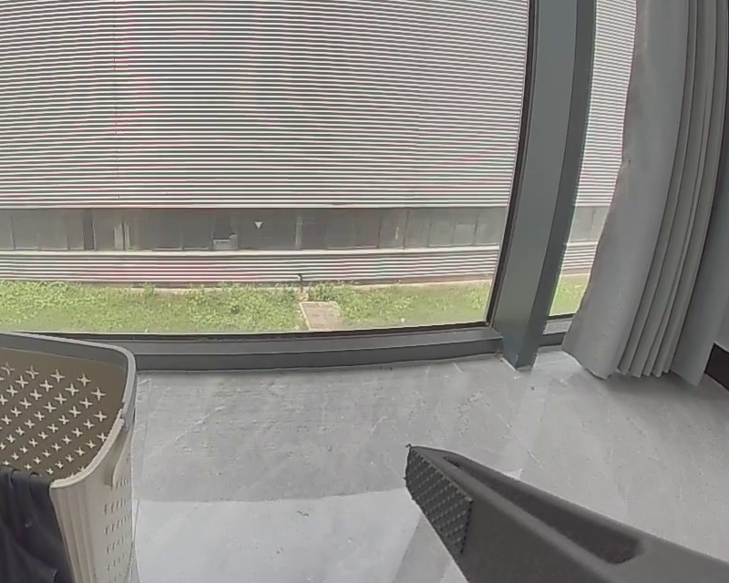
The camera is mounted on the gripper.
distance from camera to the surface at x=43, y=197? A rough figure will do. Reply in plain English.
Around 887 mm.

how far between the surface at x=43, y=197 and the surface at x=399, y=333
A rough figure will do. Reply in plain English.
My estimate is 1004 mm.

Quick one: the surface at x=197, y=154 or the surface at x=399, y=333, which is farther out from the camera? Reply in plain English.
I think the surface at x=399, y=333.

